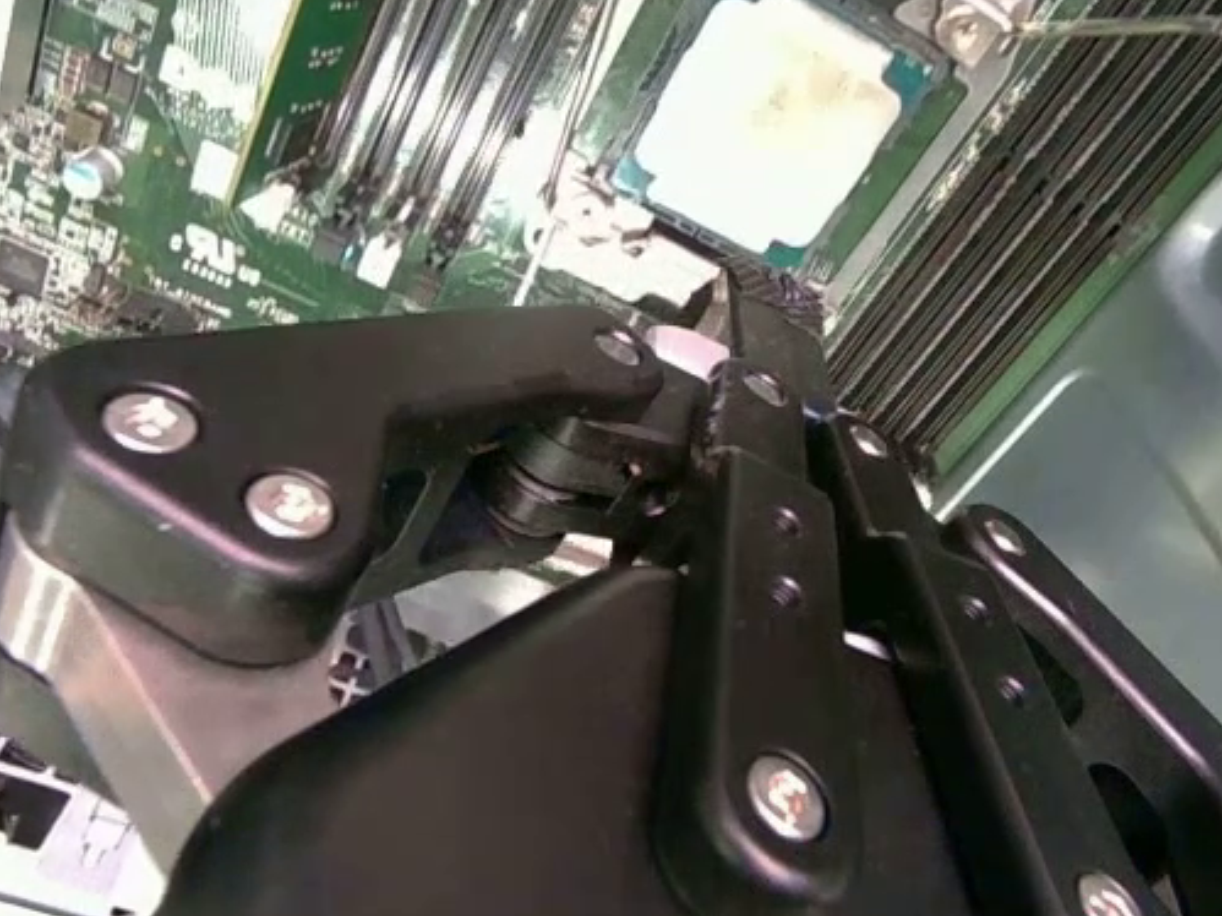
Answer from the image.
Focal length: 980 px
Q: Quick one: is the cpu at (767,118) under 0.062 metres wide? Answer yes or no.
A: yes
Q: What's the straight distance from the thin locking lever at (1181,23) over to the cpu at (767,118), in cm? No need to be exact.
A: 8 centimetres
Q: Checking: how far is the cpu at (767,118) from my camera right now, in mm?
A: 193 millimetres
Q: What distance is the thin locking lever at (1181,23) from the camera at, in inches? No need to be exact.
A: 7 inches
